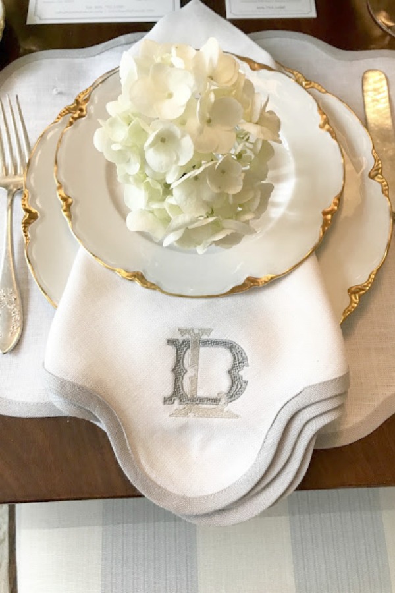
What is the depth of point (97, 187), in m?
0.441
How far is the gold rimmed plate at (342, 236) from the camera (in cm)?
44.8
